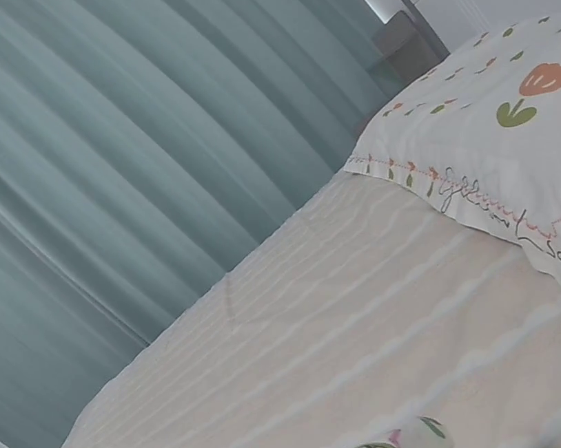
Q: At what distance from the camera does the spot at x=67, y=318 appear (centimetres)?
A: Its depth is about 152.9 centimetres.
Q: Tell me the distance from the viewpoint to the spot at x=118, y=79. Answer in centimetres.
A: The depth is 131.9 centimetres.
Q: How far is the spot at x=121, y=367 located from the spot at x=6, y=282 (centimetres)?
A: It's about 72.8 centimetres.
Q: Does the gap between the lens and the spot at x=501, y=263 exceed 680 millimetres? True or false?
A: False
